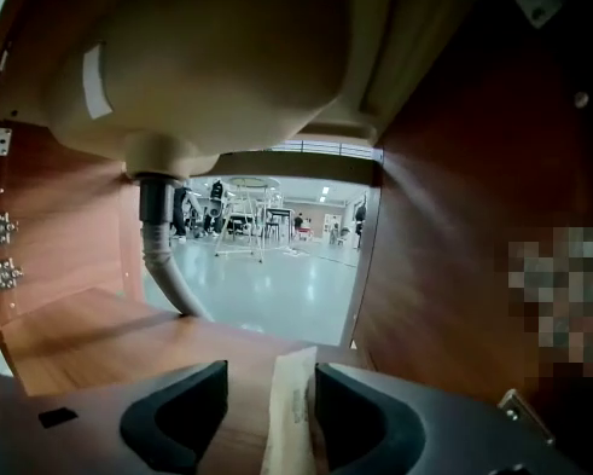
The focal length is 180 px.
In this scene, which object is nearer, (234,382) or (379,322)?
(234,382)

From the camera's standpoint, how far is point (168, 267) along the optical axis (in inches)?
7.22

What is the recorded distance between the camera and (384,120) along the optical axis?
253 millimetres

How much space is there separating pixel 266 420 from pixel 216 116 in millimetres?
258

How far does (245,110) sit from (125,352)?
0.28 meters

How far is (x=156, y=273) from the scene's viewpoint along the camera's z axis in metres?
0.18

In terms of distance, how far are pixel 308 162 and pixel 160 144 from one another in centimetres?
24.2

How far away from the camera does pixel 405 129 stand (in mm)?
209

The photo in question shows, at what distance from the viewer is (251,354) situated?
17.8 cm

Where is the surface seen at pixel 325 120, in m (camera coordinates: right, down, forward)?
(0.050, -0.192, 0.287)

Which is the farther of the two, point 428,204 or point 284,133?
point 284,133

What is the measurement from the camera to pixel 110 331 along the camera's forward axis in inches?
5.76

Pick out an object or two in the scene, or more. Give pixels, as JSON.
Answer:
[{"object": "basin", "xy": [210, 65]}]

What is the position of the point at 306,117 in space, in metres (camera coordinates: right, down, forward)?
(0.013, -0.129, 0.188)

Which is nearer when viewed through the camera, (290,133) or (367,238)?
(290,133)

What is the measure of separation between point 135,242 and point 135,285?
4.75 inches

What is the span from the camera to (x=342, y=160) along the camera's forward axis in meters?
0.33

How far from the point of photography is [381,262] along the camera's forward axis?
0.25 m
